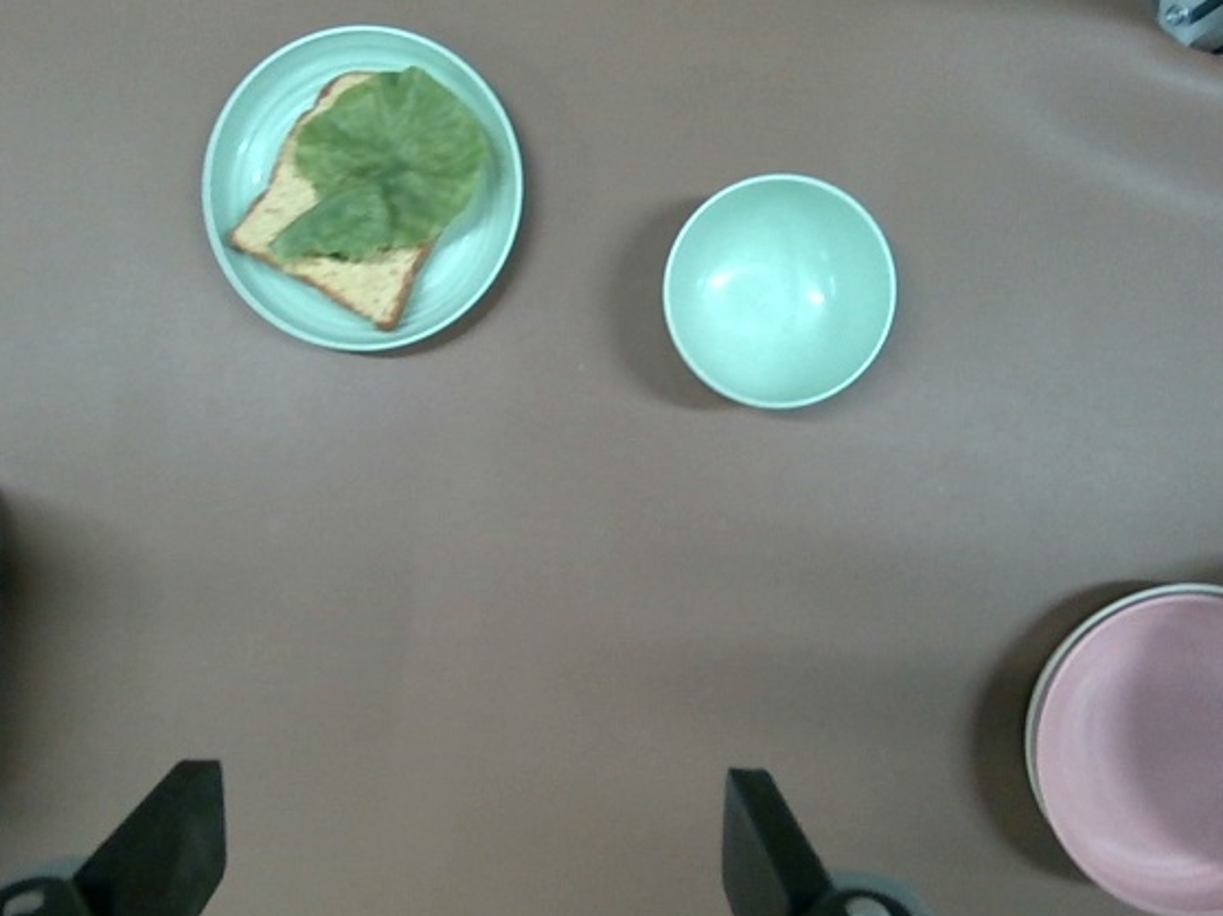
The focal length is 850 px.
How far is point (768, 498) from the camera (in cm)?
55.4
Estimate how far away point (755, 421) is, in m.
0.55
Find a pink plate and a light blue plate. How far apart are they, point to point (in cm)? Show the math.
Pink plate: at (1127, 702), depth ≈ 53.0 cm
Light blue plate: at (281, 88), depth ≈ 53.7 cm
Difference in the image plane ≈ 66.1 cm
Depth difference = 53.7 - 53.0 = 0.7 cm
Distance = sqrt(difference in the image plane^2 + depth difference^2) = sqrt(66.1^2 + 0.7^2) = 66.1 cm
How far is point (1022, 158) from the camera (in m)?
0.54
